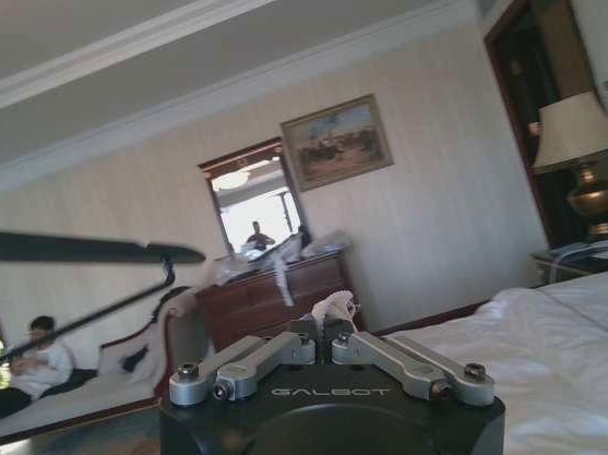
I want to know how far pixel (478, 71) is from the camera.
approx. 346.6 centimetres
